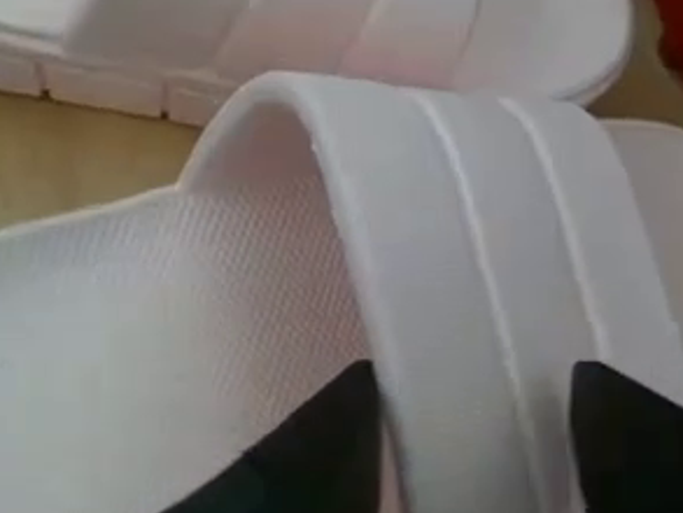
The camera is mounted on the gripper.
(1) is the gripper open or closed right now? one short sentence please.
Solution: the gripper is open, with a gap between its two black fingers.
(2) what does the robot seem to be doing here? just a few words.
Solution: picking up or placing a slipper
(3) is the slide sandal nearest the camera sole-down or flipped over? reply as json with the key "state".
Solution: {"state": "sole-down"}
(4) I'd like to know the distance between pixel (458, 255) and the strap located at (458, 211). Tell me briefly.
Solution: A string stretched from pixel (458, 255) to the strap located at (458, 211) would measure 0.007 meters.
